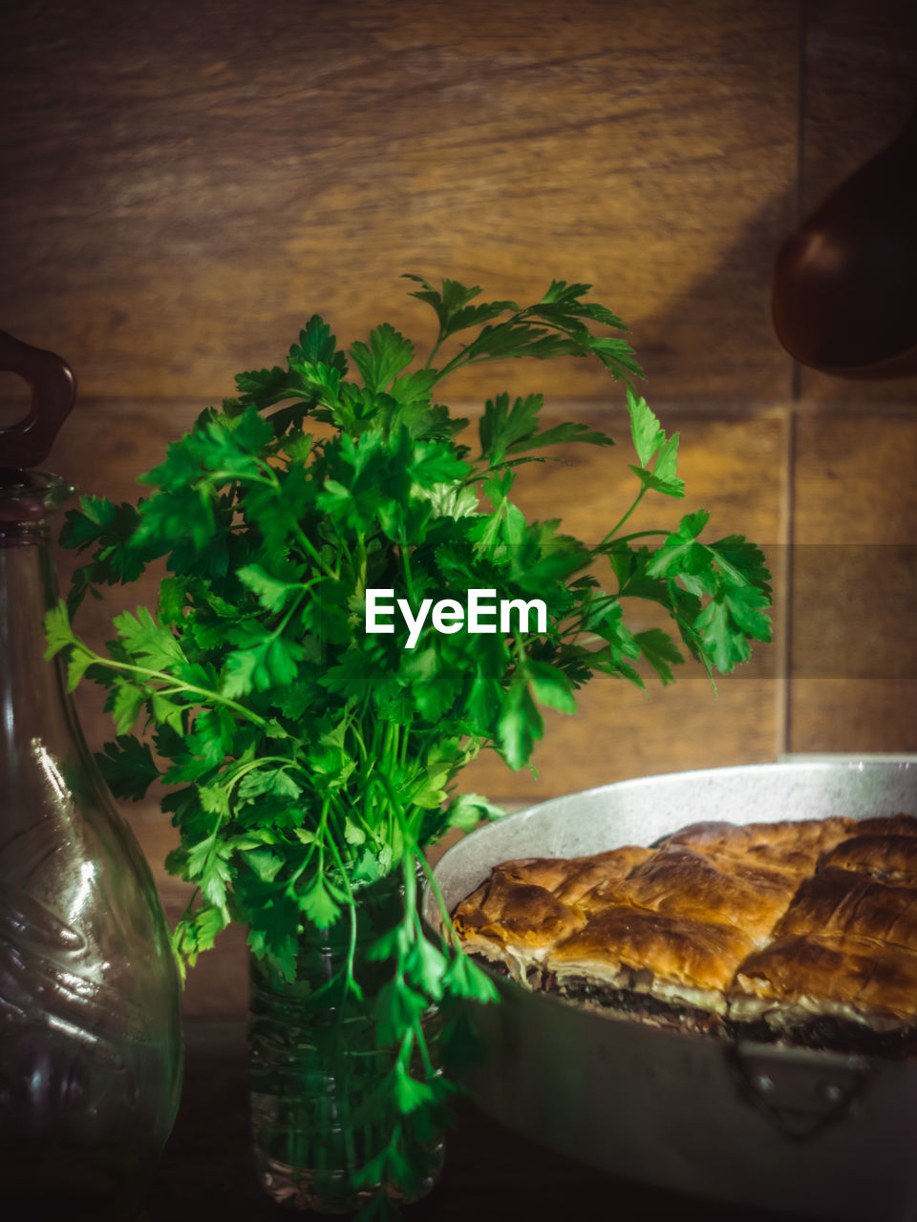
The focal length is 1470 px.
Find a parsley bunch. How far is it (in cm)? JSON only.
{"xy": [346, 698], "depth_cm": 51.3}
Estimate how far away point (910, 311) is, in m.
0.73
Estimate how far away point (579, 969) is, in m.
0.57
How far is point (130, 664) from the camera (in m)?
0.51
